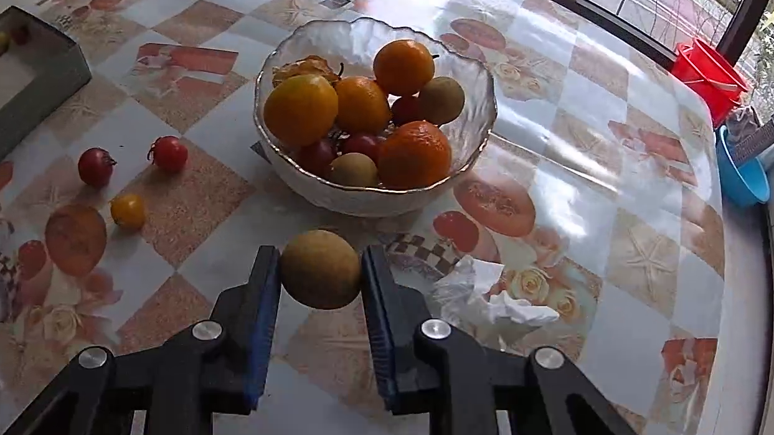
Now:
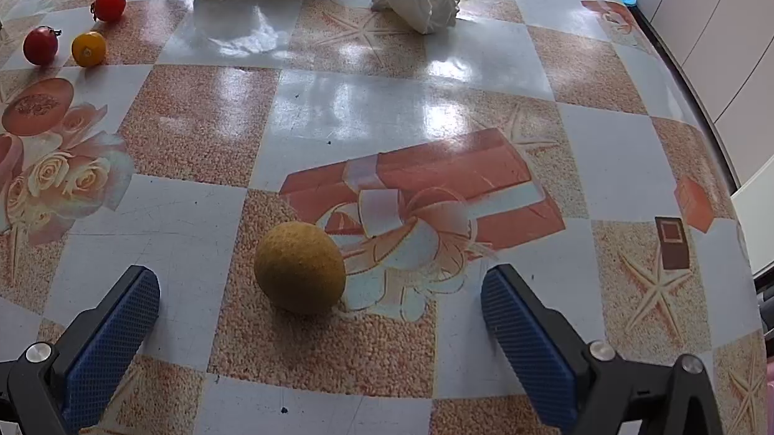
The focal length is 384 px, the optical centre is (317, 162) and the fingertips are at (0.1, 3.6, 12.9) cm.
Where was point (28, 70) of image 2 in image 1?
[79, 184]
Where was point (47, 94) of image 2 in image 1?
[85, 231]
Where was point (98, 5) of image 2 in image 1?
[158, 149]
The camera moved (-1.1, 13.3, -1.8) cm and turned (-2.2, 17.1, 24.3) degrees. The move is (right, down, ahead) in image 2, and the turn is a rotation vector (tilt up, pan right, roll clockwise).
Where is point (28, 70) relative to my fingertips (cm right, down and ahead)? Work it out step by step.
In image 1: (79, 184)
Lens distortion: too large to triangulate
Depth ~ 18.1 cm
Right of the camera ~ -17.7 cm
Down from the camera ~ -5.7 cm
Offset = (right, down, depth) - fingertips = (-17.7, -5.7, 18.1) - (0.1, 3.6, 12.9) = (-17.8, -9.3, 5.2) cm
Between the fingers? no
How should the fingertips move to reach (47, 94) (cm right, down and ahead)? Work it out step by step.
In image 1: (85, 231)
Lens distortion: too large to triangulate
Depth ~ 16.6 cm
Right of the camera ~ -14.5 cm
Down from the camera ~ -3.6 cm
Offset = (right, down, depth) - fingertips = (-14.5, -3.6, 16.6) - (0.1, 3.6, 12.9) = (-14.6, -7.2, 3.7) cm
Between the fingers? no
